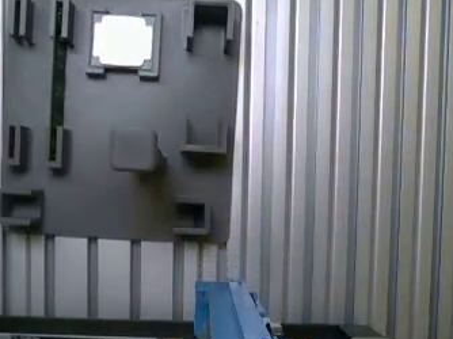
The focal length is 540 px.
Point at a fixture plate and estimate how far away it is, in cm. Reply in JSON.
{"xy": [120, 159], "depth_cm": 34.1}
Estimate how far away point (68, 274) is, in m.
0.483
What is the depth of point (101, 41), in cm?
45.7
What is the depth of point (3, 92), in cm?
47.0
